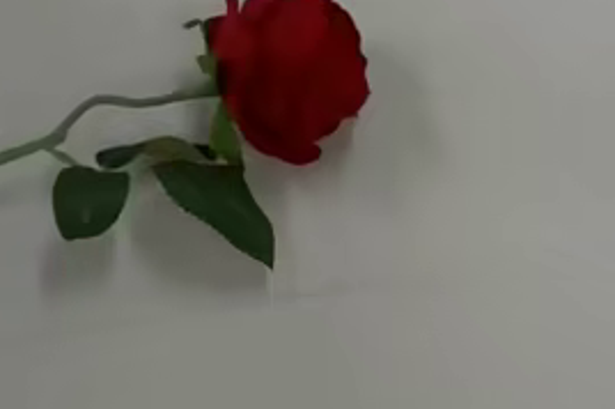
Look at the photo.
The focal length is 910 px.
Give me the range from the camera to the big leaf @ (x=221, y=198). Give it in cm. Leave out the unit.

38.3

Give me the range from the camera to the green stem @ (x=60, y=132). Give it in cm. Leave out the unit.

44.8

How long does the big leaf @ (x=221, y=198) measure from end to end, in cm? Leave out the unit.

5.4

